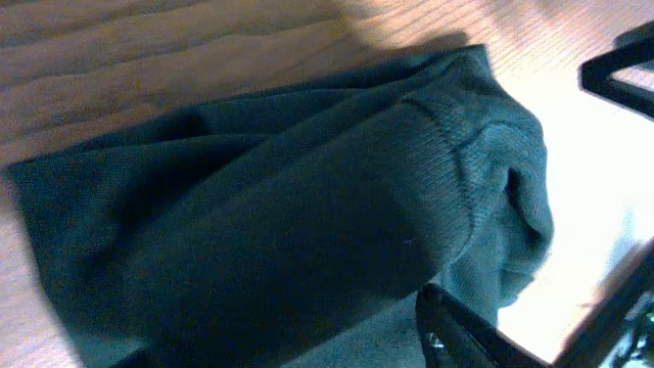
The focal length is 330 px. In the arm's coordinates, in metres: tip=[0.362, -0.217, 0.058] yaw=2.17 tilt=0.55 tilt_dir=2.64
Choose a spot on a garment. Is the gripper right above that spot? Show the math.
Garment: at (241, 223)
Going straight down, the gripper lands at: (256, 228)
Offset right in the image ≈ -0.020 m
Offset up in the image ≈ 0.022 m
Image right, in the arm's axes = (cos(yaw), sin(yaw)) = (cos(2.17), sin(2.17)) = (-0.564, 0.826)
Image up, in the arm's axes = (-sin(yaw), cos(yaw)) = (-0.826, -0.564)
Move = offset right × image right + offset up × image up = -0.020 × (-0.564, 0.826) + 0.022 × (-0.826, -0.564) = (-0.007, -0.029) m
Target = tip + move = (0.362, -0.217) + (-0.007, -0.029) = (0.355, -0.246) m
Length of the move = √((-0.007)² + (-0.029)²) = 0.030 m
Lined up (within 0.02 m)? 0.030 ≥ 0.02, so no
